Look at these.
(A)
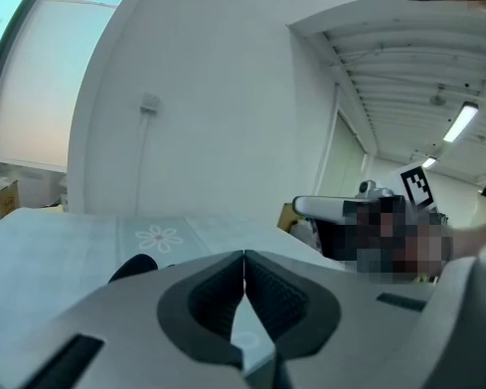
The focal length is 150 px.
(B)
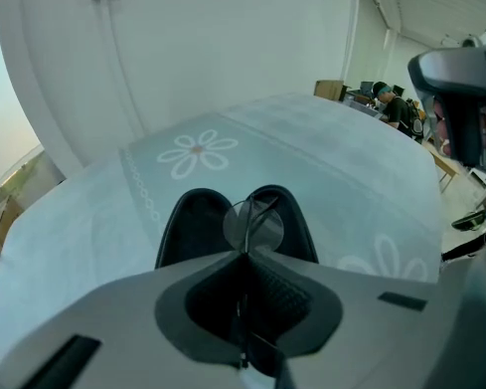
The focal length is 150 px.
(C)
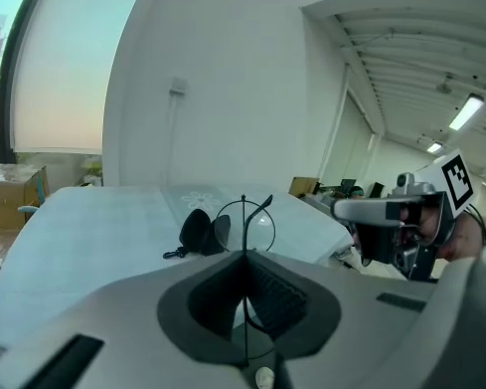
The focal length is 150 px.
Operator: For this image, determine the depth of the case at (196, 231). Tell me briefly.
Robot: Maybe 39.8 centimetres.
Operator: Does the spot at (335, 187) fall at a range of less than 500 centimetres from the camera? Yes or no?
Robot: Yes.
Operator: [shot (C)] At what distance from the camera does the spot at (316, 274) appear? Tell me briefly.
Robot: About 7.3 centimetres from the camera.
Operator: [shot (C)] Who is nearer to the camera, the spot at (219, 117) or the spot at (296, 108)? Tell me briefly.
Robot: Going with the spot at (219, 117).
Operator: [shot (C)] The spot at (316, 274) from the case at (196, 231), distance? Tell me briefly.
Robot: Around 36.9 centimetres.
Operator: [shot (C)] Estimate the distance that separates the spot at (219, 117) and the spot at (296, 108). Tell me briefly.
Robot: 78.2 centimetres or so.
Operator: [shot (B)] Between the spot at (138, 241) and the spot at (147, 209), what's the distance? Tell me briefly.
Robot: Close to 4.7 centimetres.
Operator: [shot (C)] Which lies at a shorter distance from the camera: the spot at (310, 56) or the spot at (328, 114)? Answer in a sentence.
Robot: The spot at (310, 56) is closest.
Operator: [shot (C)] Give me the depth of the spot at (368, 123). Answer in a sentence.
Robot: The depth is 287.0 centimetres.
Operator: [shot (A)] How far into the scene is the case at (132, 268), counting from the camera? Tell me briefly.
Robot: Around 27.0 centimetres.
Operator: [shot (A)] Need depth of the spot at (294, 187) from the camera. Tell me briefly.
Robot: 154.9 centimetres, roughly.
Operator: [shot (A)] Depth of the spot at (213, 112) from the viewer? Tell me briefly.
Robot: About 79.9 centimetres from the camera.
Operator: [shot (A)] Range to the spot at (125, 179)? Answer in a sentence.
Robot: Its depth is about 65.5 centimetres.
